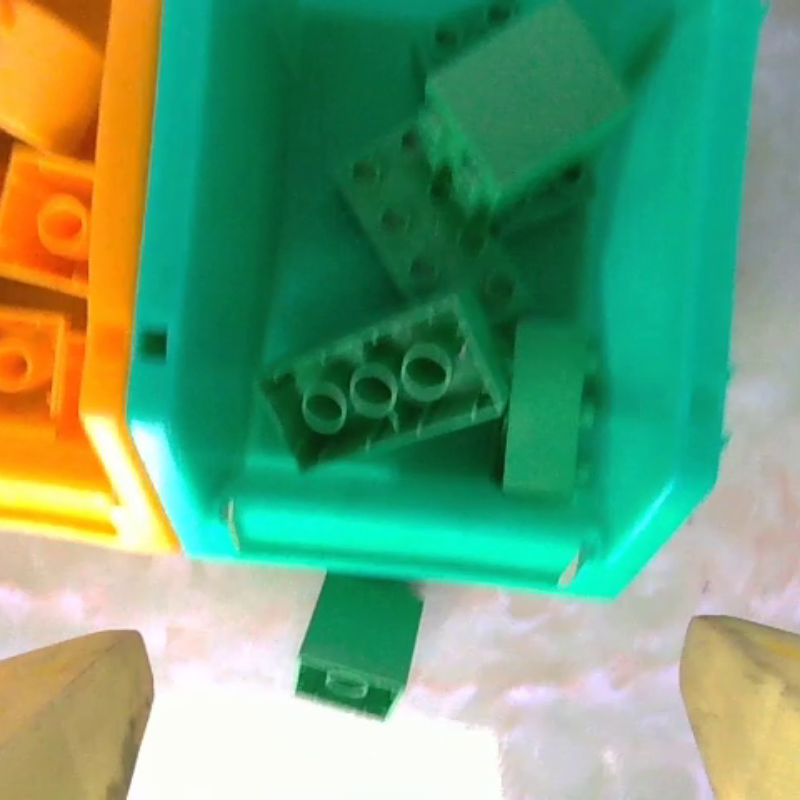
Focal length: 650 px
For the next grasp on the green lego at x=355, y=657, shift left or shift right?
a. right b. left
b.
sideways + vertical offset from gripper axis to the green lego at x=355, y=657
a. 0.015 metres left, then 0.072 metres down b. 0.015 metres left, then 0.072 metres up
a.
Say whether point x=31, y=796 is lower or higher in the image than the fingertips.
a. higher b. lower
b.
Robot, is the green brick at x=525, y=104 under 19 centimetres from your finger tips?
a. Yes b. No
a.
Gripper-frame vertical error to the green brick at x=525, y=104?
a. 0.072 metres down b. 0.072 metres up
b.
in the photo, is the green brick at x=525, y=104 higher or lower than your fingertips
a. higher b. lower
a.
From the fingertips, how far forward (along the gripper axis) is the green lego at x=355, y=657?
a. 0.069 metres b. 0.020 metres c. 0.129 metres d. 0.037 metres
a.
